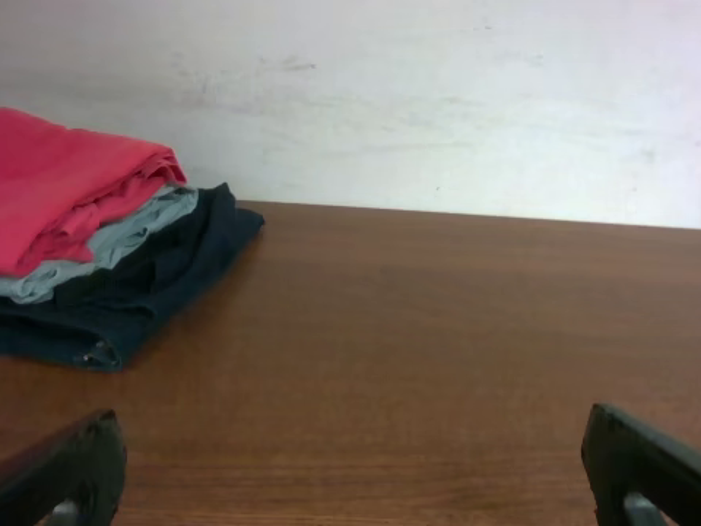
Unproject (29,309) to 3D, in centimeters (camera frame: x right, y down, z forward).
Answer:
(-23.4, 3.4, 34.7)

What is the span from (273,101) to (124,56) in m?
0.173

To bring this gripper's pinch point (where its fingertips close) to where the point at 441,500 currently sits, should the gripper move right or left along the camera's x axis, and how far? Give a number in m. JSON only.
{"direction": "right", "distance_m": 0.052}

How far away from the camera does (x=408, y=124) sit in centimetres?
57.8

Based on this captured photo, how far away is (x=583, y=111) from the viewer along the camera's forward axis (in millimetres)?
571

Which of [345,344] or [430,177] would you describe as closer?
[345,344]

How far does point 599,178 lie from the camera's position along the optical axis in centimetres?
61.3

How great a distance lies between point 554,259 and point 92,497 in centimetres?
53.3

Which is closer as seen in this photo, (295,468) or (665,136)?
(295,468)

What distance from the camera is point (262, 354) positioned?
36.7cm

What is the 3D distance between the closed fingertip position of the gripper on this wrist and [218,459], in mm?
222

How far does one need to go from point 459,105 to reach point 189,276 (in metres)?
0.374

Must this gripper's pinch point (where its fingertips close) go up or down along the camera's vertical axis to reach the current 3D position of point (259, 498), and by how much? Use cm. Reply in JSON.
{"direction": "down", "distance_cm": 9.8}

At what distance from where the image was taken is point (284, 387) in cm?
33.8

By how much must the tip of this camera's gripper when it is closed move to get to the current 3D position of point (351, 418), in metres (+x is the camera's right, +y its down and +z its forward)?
(0.000, 0.070, 0.223)

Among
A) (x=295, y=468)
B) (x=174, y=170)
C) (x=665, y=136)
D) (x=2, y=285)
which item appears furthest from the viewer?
(x=665, y=136)

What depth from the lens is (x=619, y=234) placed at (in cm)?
61.1

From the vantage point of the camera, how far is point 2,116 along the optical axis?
1.332 ft

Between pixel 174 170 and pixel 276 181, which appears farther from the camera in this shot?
pixel 276 181

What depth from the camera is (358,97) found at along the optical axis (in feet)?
1.846

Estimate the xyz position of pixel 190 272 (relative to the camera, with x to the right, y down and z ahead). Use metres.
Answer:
(-0.133, 0.008, 0.397)

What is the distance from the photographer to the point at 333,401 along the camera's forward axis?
13.05 inches

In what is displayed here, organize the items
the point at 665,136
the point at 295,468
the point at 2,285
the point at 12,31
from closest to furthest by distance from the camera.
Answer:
1. the point at 295,468
2. the point at 2,285
3. the point at 12,31
4. the point at 665,136

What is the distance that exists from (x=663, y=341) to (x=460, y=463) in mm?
253

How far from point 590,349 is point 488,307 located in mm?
94

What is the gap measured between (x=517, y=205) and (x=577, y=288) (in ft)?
0.587

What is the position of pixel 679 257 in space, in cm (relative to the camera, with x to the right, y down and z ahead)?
(40.0, -0.6, 56.3)
